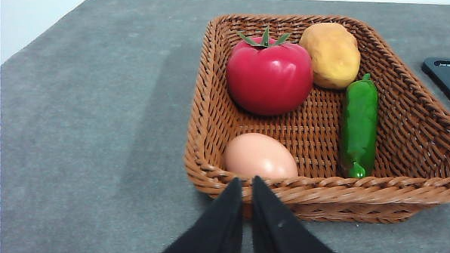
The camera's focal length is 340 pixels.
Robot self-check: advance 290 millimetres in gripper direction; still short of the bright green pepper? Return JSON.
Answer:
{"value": false}
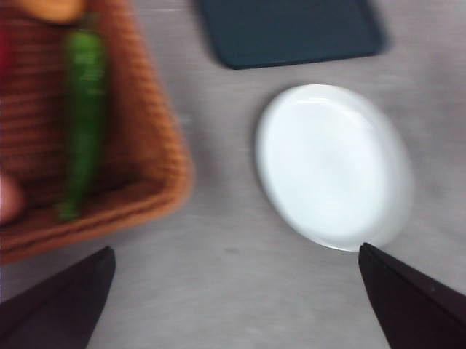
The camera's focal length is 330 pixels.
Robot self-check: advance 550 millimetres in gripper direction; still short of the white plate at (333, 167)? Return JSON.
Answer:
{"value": false}
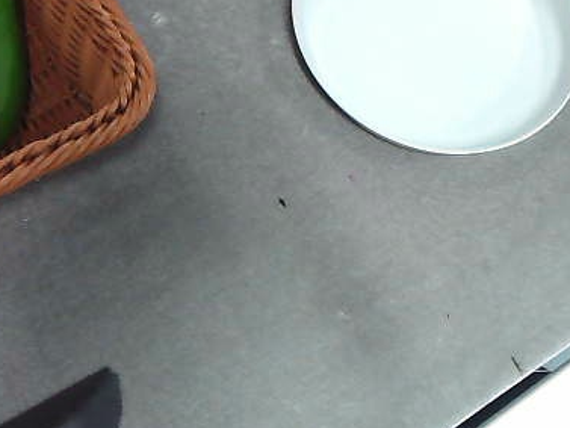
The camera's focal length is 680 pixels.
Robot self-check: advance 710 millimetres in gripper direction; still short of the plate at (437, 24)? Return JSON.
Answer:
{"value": false}
